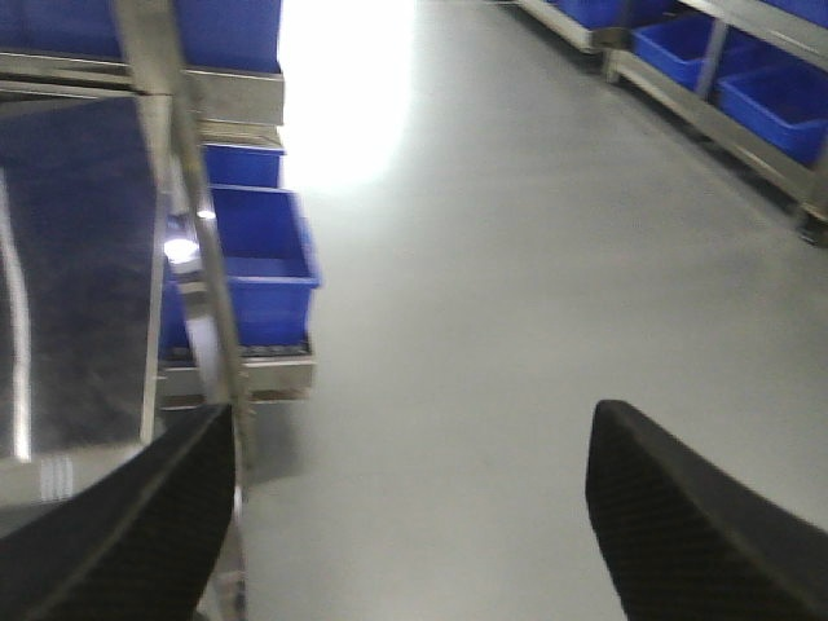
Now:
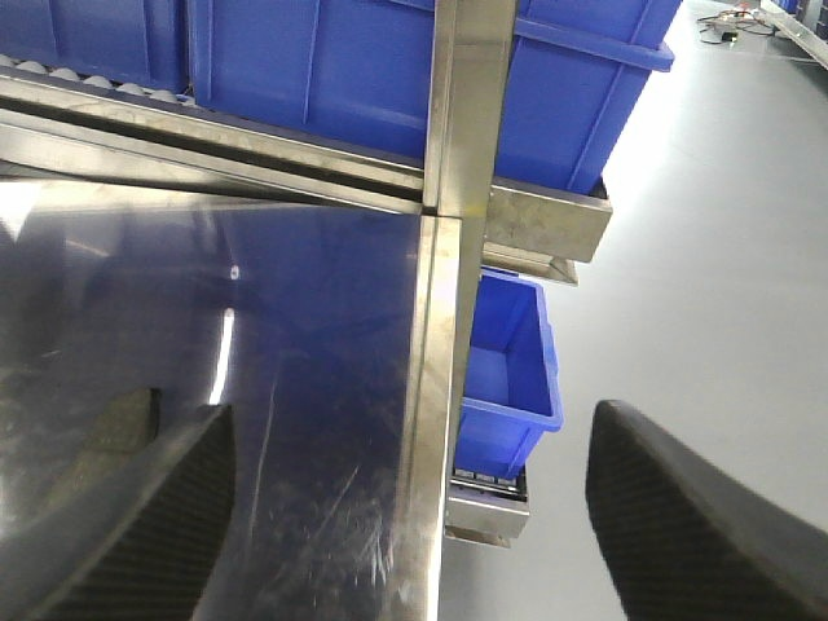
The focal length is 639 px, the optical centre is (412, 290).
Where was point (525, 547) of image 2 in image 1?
[326, 405]
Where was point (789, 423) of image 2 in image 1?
[516, 272]
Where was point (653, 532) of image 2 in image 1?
on the gripper
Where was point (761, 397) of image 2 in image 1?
[494, 259]
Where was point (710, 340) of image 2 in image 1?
[453, 227]
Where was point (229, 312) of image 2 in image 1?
out of view
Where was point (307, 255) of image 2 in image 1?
[40, 129]
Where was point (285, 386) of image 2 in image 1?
[34, 197]
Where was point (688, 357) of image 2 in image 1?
[438, 242]
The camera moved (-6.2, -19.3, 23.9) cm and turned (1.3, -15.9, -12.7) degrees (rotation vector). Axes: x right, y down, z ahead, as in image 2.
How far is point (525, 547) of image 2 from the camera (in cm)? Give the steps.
Match in image 1: (326, 405)
Lens distortion: small
Without the rotation = (326, 405) rotated by (-1.3, 15.9, 12.7) degrees = (478, 417)
Parallax in y = 417 - 547 = -130 px
Pixels from centre = 417 - 290 = 127 px
Depth = (focal length * move down - pixels from centre * move ahead) / parallax = (639 * (-19.3) - 127 * 23.9) / (-130) = (-12332.7 - 3035.3) / (-130) = -15368 / (-130) = 118.2 cm
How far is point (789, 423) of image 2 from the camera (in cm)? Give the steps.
Match in image 1: (516, 272)
Lens distortion: small
Without the rotation = (516, 272) rotated by (-1.3, 15.9, 12.7) degrees = (710, 332)
Parallax in y = 332 - 423 = -91 px
Pixels from centre = 332 - 290 = 42 px
Depth = (focal length * move down - pixels from centre * move ahead) / parallax = (639 * (-19.3) - 42 * 23.9) / (-91) = (-12332.7 - 1003.8) / (-91) = -13336.5 / (-91) = 146.6 cm
